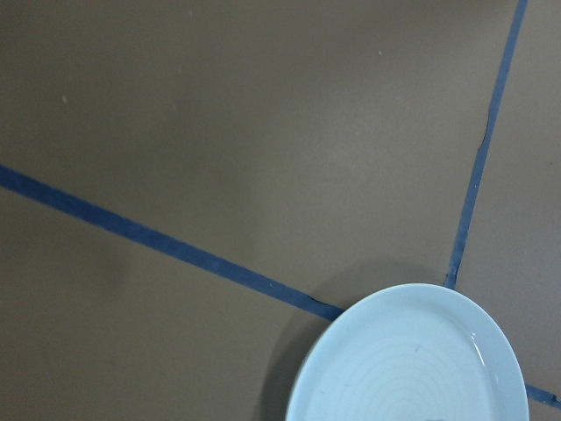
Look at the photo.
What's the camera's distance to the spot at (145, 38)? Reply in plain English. Roughly 26.5 cm from the viewpoint.
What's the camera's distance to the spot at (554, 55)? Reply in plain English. Roughly 40.5 cm from the viewpoint.
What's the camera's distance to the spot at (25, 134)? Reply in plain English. Roughly 23.6 cm from the viewpoint.
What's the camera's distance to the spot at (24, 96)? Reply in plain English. Roughly 23.8 cm from the viewpoint.
